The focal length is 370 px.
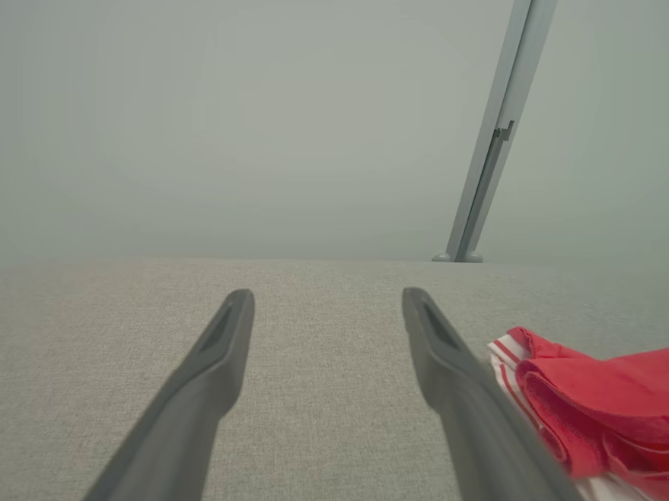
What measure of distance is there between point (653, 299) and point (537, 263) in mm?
436

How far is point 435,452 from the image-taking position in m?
0.20

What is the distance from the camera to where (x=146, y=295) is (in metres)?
0.33

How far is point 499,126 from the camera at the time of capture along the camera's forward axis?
0.68 meters

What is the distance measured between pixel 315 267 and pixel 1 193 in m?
0.55

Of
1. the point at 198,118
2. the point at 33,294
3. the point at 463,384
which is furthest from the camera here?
the point at 198,118

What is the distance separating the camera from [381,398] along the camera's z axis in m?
0.24

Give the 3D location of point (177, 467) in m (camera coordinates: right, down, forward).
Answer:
(-0.025, 0.035, 0.057)

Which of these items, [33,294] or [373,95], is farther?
[373,95]

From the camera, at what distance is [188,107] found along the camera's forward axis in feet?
1.89

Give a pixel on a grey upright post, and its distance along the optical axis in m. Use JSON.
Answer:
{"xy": [499, 137], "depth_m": 0.689}

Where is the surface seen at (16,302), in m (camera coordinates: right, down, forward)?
(-0.276, 0.045, 0.312)

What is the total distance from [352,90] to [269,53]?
0.14 metres

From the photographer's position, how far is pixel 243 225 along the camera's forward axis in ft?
2.22

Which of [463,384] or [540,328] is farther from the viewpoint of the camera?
[540,328]

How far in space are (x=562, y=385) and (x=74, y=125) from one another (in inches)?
26.89

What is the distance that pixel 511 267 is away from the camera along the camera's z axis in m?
0.46

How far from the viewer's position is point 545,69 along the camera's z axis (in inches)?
25.19
